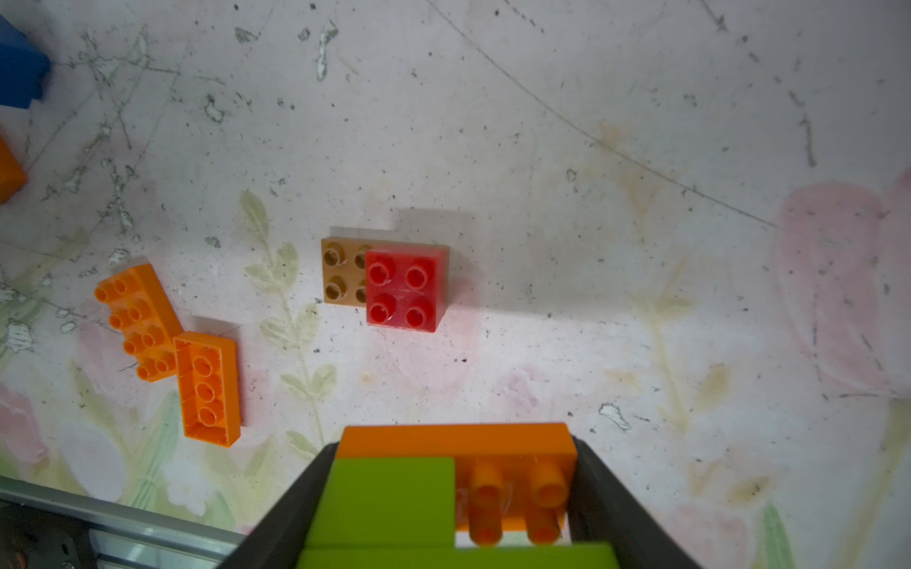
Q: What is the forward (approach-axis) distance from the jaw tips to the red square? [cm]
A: 5.8 cm
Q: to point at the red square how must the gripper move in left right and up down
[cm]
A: 2.0 cm left, 3.1 cm up
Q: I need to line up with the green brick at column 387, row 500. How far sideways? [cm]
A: 1.5 cm left
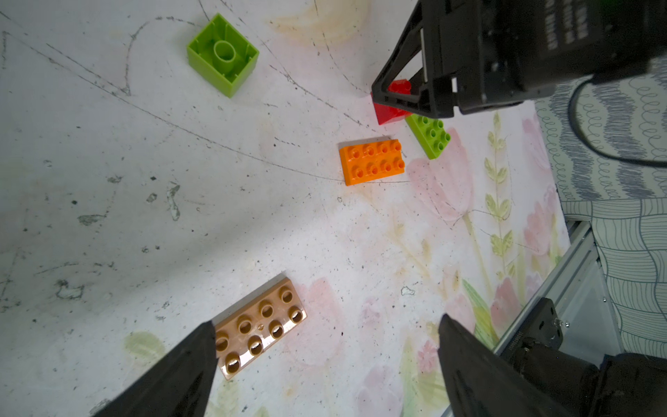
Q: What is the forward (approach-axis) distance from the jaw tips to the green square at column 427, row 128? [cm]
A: 19.6 cm
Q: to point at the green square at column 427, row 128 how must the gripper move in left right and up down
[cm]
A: 10.6 cm right, 4.2 cm up
